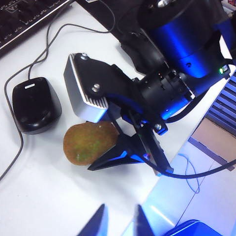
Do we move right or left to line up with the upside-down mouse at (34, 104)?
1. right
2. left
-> 2.
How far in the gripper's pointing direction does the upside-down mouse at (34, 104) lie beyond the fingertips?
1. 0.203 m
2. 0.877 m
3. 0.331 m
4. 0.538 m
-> 1.
